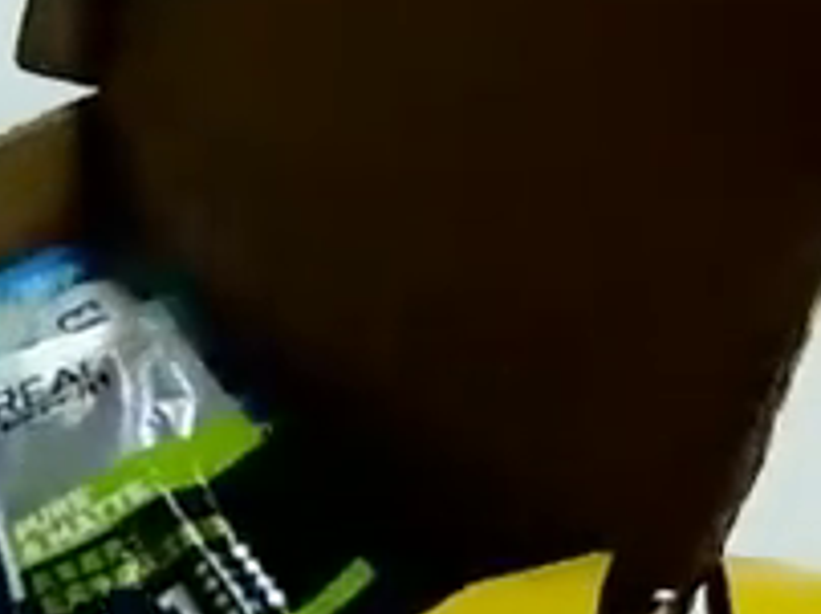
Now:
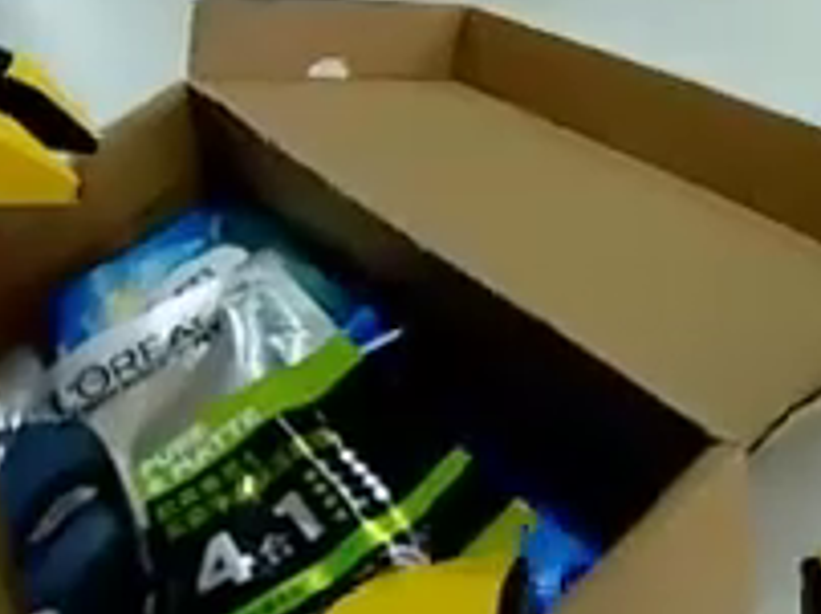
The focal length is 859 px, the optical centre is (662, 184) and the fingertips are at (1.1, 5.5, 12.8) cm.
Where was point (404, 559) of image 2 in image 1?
out of view
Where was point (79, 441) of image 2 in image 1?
out of view
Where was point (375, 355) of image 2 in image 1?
[272, 440]
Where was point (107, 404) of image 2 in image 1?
out of view
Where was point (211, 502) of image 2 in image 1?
[91, 581]
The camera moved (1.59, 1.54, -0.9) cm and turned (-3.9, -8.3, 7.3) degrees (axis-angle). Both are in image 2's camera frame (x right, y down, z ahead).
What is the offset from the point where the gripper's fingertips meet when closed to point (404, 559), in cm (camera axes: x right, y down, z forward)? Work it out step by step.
Match in image 1: out of view, so can't triangulate
Depth by eye ≈ 16.4 cm
Right of the camera ≈ -5.5 cm
Down from the camera ≈ 8.0 cm
Offset = (right, down, depth) - fingertips = (-5.5, 8.0, 16.4) - (1.1, 5.5, 12.8) = (-6.6, 2.5, 3.6) cm
Between the fingers? no
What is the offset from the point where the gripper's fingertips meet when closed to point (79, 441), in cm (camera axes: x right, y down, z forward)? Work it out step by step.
Match in image 1: out of view, so can't triangulate
Depth by eye ≈ 19.4 cm
Right of the camera ≈ -16.5 cm
Down from the camera ≈ 7.3 cm
Offset = (right, down, depth) - fingertips = (-16.5, 7.3, 19.4) - (1.1, 5.5, 12.8) = (-17.6, 1.8, 6.6) cm
Between the fingers? no
